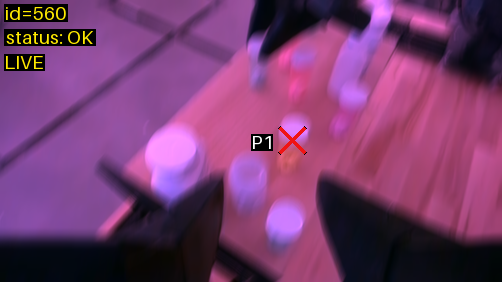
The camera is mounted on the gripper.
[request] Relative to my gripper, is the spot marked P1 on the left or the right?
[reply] Right.
